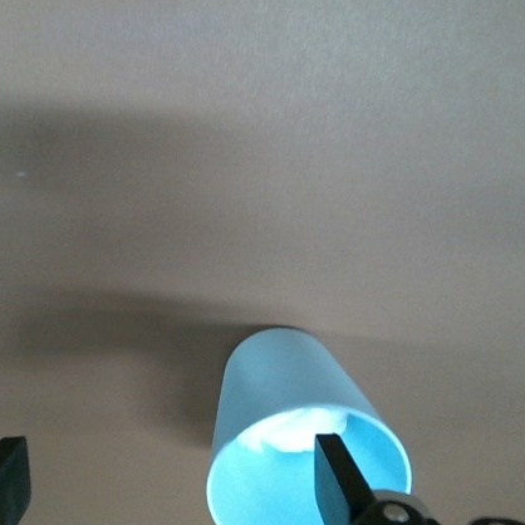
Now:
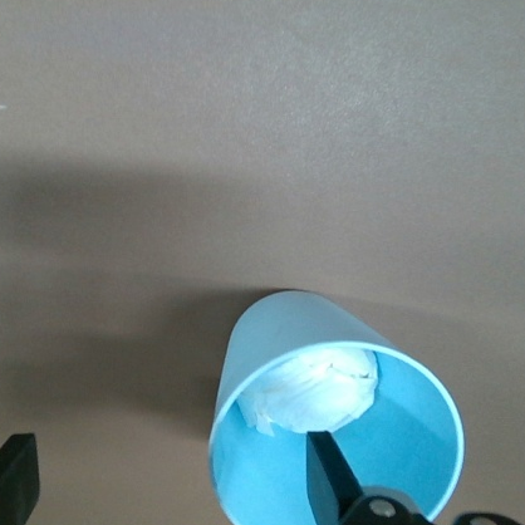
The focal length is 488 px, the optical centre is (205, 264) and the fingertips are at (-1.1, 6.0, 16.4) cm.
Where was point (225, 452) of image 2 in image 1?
[222, 476]
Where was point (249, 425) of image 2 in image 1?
[242, 446]
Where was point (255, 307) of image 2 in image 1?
[249, 342]
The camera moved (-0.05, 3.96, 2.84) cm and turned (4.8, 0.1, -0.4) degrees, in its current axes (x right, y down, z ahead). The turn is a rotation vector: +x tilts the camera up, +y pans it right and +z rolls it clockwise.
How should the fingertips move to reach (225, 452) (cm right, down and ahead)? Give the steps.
In image 1: (222, 476)
Lens distortion: small
With the camera's turn undone = (222, 476) rotated by (-4.8, -0.1, 0.4) degrees = (220, 527)
Disparity in y = 527 - 452 = 75 px
Pixels from centre = 527 - 264 = 263 px
Depth = (focal length * move down - pixels from centre * move ahead) / disparity = (488 * 3.96 - 263 * 2.84) / 75 = (1932.48 - 746.92) / 75 = 1185.56 / 75 = 15.8 cm
Right of the camera = (x - centre x) * depth / focal length = (225 - 205) * 15.8 / 488 = 0.6 cm
Down from the camera = (y - centre y) * depth / focal length = (452 - 264) * 15.8 / 488 = 6.1 cm
From the fingertips = (right, down, depth) - fingertips = (0.6, 6.1, 15.8) - (-1.1, 6.0, 16.4) = (1.7, 0.1, -0.6) cm
Between the fingers? yes
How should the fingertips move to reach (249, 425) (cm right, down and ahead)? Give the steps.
In image 1: (242, 446)
Lens distortion: small
With the camera's turn undone = (242, 446) rotated by (-4.8, -0.1, 0.4) degrees = (241, 494)
Disparity in y = 494 - 425 = 69 px
Pixels from centre = 494 - 264 = 230 px
Depth = (focal length * move down - pixels from centre * move ahead) / disparity = (488 * 3.96 - 230 * 2.84) / 69 = (1932.48 - 653.2) / 69 = 1279.28 / 69 = 18.5 cm
Right of the camera = (x - centre x) * depth / focal length = (249 - 205) * 18.5 / 488 = 1.7 cm
Down from the camera = (y - centre y) * depth / focal length = (425 - 264) * 18.5 / 488 = 6.1 cm
From the fingertips = (right, down, depth) - fingertips = (1.7, 6.1, 18.5) - (-1.1, 6.0, 16.4) = (2.8, 0.1, 2.1) cm
Between the fingers? no
